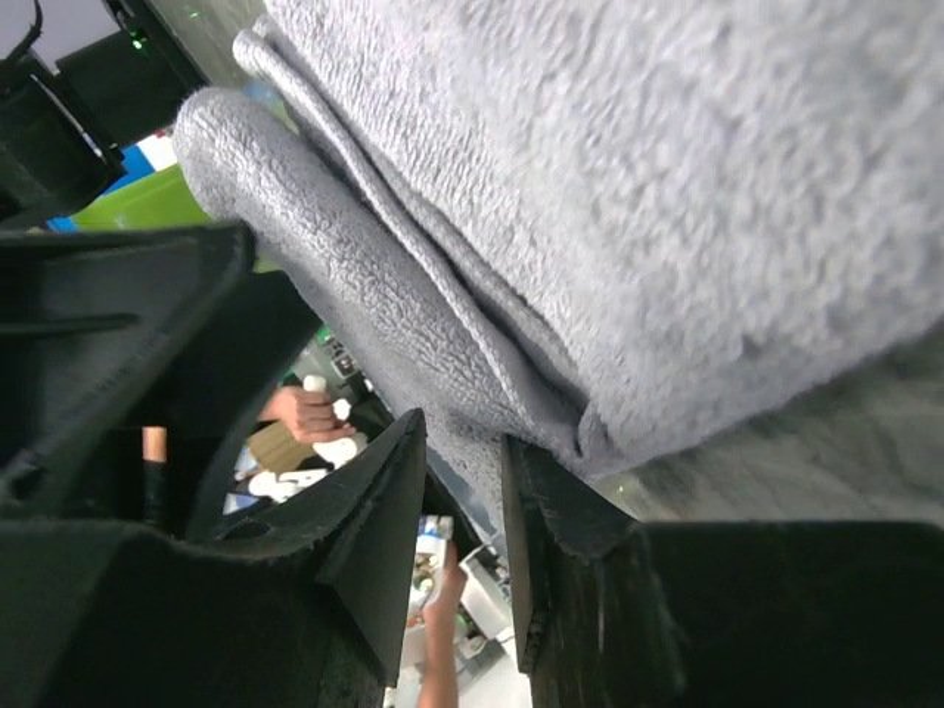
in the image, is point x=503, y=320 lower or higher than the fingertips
higher
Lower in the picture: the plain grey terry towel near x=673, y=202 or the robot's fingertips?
the robot's fingertips
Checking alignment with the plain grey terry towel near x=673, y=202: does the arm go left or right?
right
